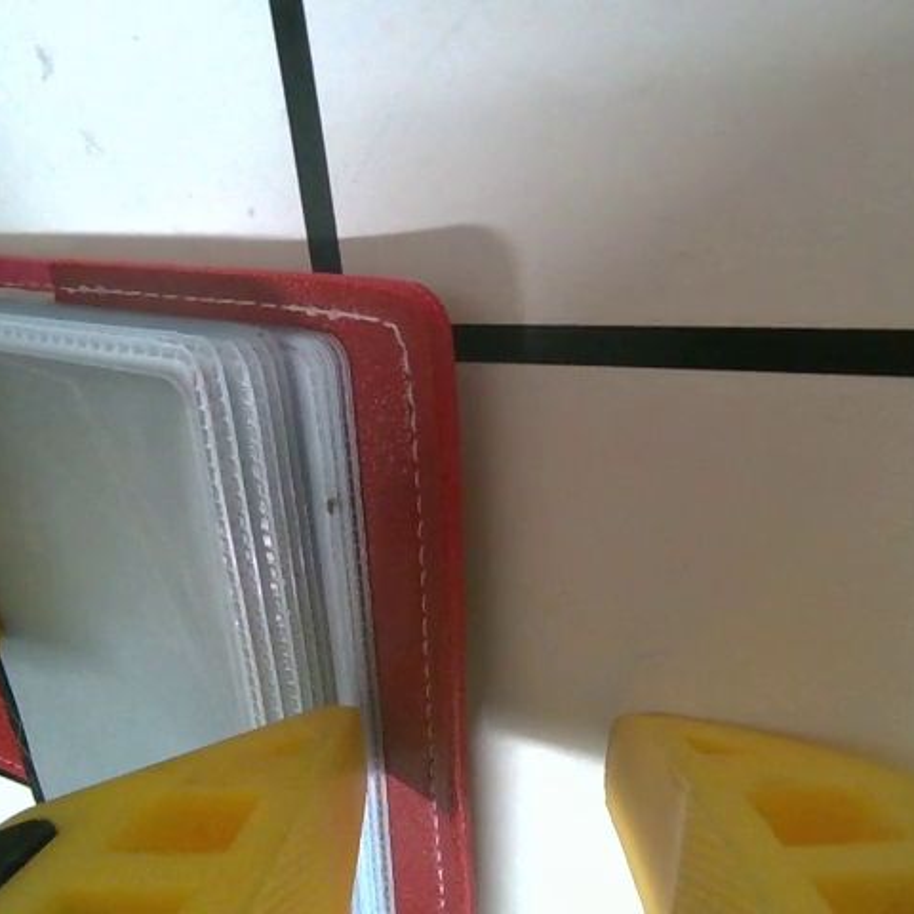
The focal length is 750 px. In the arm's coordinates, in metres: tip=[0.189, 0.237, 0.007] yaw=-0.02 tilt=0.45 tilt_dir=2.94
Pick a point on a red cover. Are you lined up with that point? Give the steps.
Red cover: at (391, 324)
Where the gripper would land: (504, 733)
Offset right in the image ≈ -0.008 m
Offset up in the image ≈ 0.053 m
Image right, in the arm's axes = (cos(yaw), sin(yaw)) = (cos(-0.02), sin(-0.02)) = (1.000, -0.020)
Image up, in the arm's axes = (-sin(yaw), cos(yaw)) = (0.020, 1.000)
Move = offset right × image right + offset up × image up = -0.008 × (1.000, -0.020) + 0.053 × (0.020, 1.000) = (-0.007, 0.053) m
Target = tip + move = (0.189, 0.237) + (-0.007, 0.053) = (0.182, 0.290) m
Distance to move = √((-0.007)² + 0.053²) = 0.053 m
Lined up (within 0.02 m)? 0.053 ≥ 0.02, so no
